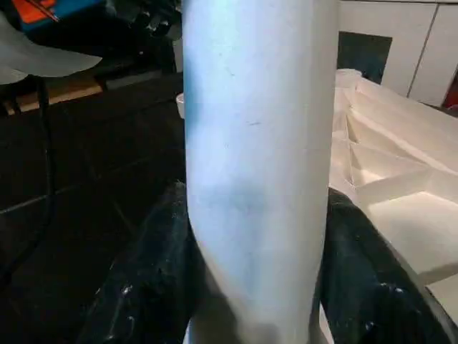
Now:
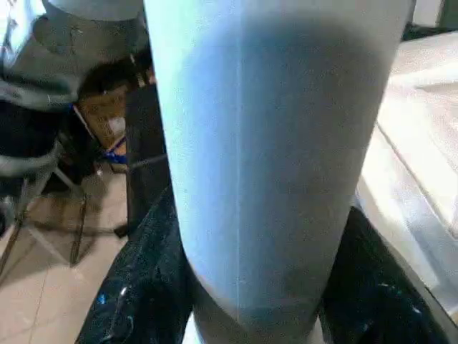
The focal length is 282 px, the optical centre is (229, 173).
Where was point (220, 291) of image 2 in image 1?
moved
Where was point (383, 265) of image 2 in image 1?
on the gripper
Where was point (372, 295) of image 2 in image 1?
on the gripper
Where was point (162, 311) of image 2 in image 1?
on the gripper
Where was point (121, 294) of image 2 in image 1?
on the gripper
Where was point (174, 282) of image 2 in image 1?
on the gripper
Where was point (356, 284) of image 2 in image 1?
on the gripper
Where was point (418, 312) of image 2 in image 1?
on the gripper
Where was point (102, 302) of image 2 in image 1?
on the gripper
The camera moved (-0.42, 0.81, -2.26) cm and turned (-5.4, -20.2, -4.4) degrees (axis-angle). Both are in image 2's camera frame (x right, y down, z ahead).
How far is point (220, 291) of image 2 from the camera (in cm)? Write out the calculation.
Match in image 1: it moved, so can't triangulate
Depth ~ 6.8 cm
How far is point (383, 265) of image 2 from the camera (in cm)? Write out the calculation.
Match in image 1: it moves with the camera, so can't triangulate
Depth ~ 6.1 cm
